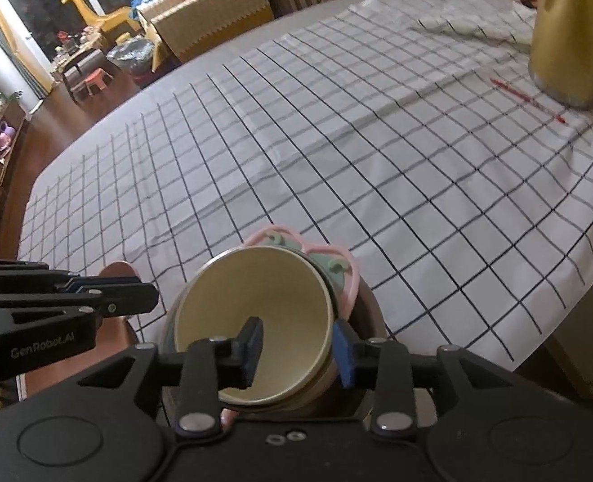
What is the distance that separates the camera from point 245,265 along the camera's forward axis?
0.228 metres

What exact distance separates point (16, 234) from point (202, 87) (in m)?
2.361

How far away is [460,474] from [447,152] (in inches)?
15.22

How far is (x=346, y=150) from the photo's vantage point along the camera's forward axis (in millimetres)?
401

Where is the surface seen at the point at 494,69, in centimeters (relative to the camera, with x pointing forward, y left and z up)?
(42.4, -32.2, 28.1)

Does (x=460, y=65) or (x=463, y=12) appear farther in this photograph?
(x=463, y=12)

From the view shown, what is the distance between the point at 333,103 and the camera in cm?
45.6

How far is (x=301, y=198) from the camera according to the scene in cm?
38.1

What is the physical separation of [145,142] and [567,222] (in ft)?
2.089

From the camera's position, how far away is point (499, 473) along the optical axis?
0.037m

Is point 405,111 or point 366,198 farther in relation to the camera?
point 405,111

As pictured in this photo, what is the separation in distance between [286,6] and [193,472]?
125.7cm

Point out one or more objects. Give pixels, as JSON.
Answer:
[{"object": "pink-and-green dish", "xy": [331, 266]}]

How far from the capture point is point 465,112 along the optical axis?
1.277 ft

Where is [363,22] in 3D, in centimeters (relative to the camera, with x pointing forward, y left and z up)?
(58.1, -13.8, 45.6)

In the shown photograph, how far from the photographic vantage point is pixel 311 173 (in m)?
0.396

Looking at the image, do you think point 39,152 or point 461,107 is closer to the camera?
point 461,107

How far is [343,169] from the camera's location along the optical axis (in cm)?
38.7
